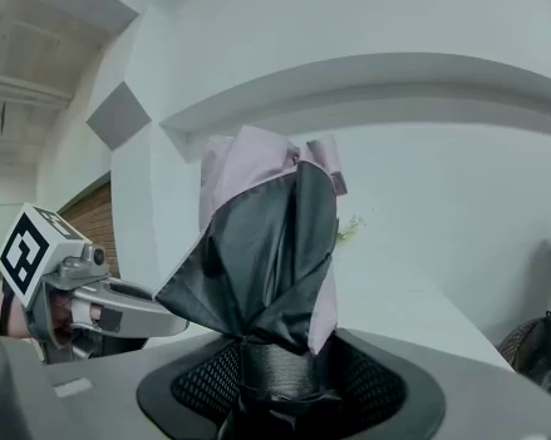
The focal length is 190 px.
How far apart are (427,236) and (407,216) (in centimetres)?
9.2

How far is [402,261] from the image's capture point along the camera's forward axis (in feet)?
1.684

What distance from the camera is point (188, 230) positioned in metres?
0.818

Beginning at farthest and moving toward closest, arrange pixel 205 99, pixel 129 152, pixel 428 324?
pixel 129 152 > pixel 205 99 > pixel 428 324

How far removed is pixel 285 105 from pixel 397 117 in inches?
15.12

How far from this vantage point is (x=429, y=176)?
0.478 meters

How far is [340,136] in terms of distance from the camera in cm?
57.8

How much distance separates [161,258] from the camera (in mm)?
689

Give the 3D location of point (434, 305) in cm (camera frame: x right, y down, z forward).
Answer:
(45.7, 23.7, 40.5)

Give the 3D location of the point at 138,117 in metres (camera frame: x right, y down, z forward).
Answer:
(-0.562, -0.431, 0.651)

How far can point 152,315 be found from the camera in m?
0.146

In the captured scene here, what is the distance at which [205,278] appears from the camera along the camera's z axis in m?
0.091

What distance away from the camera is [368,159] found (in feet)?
1.799

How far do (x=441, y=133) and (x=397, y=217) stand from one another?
0.318 metres

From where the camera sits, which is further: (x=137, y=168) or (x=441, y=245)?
(x=137, y=168)

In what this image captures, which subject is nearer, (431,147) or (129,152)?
(431,147)

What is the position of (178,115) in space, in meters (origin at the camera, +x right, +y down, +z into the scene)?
(-0.384, -0.417, 0.674)

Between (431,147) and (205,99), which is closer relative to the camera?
(431,147)

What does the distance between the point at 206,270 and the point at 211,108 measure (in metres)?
0.760

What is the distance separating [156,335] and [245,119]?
74.9cm

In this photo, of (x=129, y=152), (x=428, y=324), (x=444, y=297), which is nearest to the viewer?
(x=428, y=324)

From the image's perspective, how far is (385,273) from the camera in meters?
0.532

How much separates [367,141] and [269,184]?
58.5 centimetres
